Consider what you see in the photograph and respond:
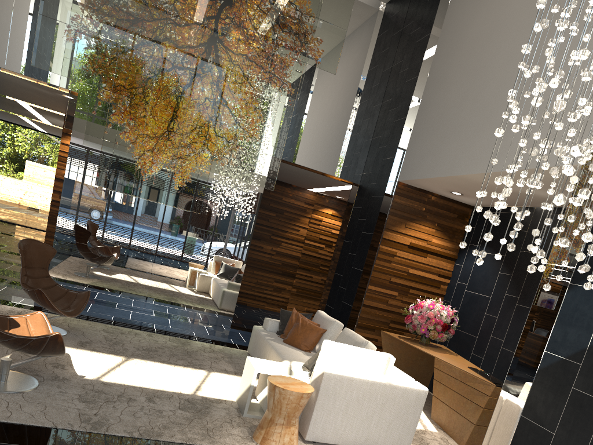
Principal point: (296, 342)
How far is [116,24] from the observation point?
5.97m

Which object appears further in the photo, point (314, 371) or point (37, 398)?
point (314, 371)

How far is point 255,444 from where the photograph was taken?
3.99 metres

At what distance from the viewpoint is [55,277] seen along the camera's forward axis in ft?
24.1

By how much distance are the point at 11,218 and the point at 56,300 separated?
11.6m

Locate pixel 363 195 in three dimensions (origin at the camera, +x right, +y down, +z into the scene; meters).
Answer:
(1.07, -2.35, 8.00)

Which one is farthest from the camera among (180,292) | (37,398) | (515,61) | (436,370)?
(180,292)

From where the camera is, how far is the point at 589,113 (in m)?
2.29

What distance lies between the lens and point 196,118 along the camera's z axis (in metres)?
6.47

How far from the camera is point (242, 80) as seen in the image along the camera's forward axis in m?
6.50

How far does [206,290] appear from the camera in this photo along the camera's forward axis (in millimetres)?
7993

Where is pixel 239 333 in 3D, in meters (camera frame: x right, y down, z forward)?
(-0.92, -0.15, 8.07)

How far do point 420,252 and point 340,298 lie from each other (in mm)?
1457

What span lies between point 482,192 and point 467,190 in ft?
12.8

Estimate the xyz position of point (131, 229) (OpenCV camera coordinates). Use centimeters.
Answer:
(-247, -168, 745)

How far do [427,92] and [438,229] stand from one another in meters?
1.83

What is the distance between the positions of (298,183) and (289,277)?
2.06m

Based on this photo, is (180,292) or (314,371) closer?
(314,371)

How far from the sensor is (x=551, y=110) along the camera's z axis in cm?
444

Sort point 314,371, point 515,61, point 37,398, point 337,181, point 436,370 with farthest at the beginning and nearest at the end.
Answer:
point 337,181 → point 436,370 → point 515,61 → point 314,371 → point 37,398

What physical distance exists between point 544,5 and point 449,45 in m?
4.66

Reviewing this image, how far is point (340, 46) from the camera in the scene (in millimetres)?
6723

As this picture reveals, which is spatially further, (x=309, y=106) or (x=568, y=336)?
(x=309, y=106)
